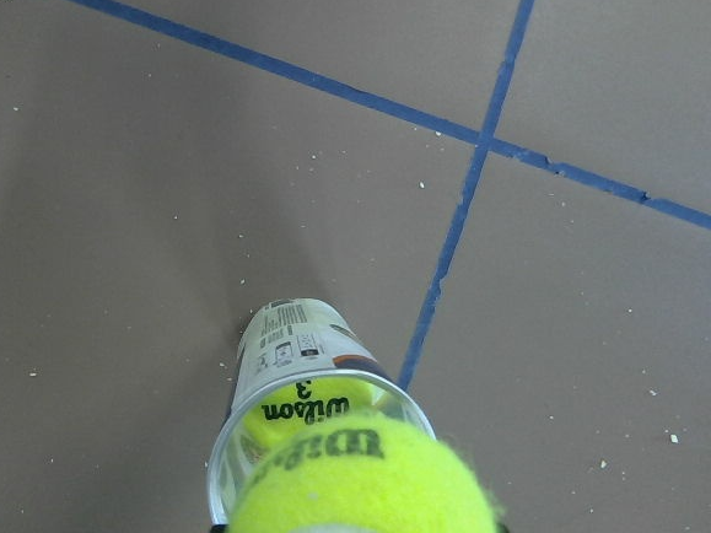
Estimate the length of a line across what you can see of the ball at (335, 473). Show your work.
Physical size ≈ 5.8 cm
Edges: (252, 473), (473, 473)
Size in pixels = 473 - 252 = 221 px
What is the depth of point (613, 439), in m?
0.422
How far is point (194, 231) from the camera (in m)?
0.389
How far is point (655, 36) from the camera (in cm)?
41.2
